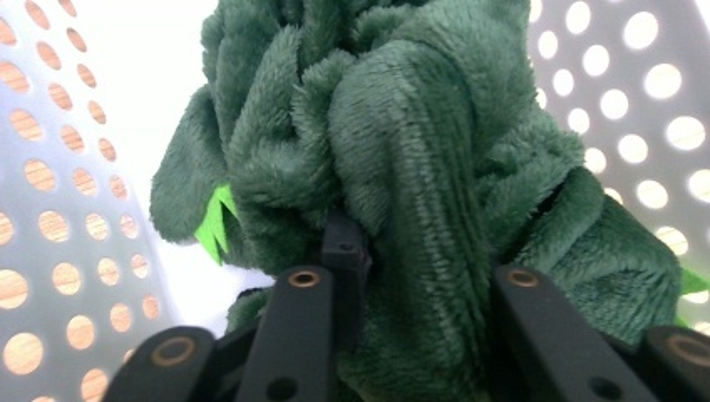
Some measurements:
spatial distance the basket wall at pixel (51,208) to the spot at pixel (136,237) ... 1.2 inches.
camera depth of the spot at pixel (136,237) ... 4.9 inches.
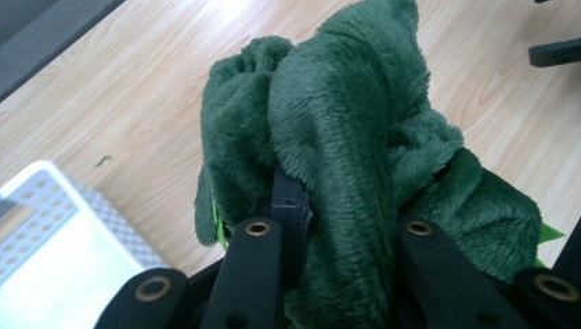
spatial distance the spot at pixel (269,108) to the green cloth at pixel (343,136) ... 1.0 inches.
camera depth of the green cloth at pixel (343,136) ... 3.0 inches.
